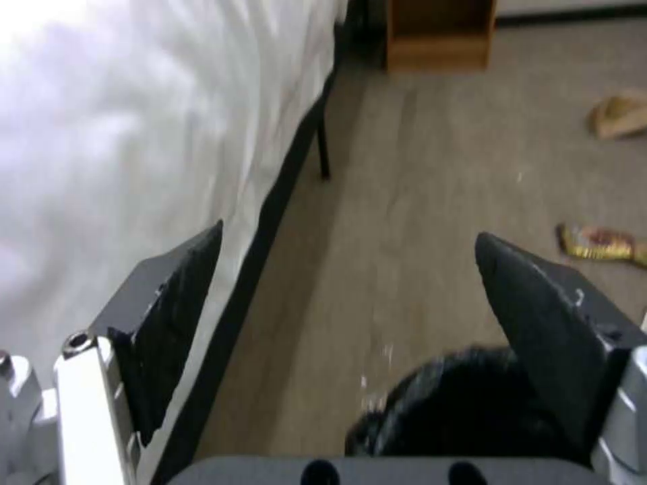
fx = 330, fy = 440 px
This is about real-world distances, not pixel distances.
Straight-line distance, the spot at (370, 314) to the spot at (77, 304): 0.556 m.
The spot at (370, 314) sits 0.675 m from the camera.
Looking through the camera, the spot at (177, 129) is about 0.248 m away.
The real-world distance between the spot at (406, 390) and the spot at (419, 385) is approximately 0.012 m.
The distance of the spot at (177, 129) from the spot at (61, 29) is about 0.081 m.
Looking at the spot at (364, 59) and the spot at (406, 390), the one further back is the spot at (364, 59).
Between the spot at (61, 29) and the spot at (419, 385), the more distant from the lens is the spot at (419, 385).
